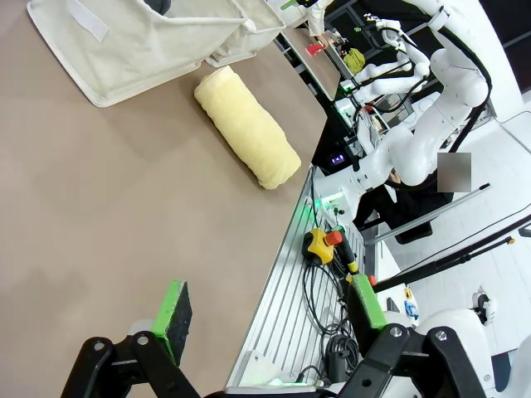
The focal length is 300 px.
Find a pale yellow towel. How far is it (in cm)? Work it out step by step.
Pixel: (253, 134)
Endpoints: (207, 76), (288, 177)
Size in the image = √((288 - 207)² + (177 - 76)²) = 129 px
Actual size ≈ 20.8 cm
Distance = focal length × actual size / size in the image = 300 × 20.8 / 129 = 48.4 cm
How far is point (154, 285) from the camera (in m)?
0.281
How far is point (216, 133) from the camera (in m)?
0.477
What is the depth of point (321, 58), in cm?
236.0
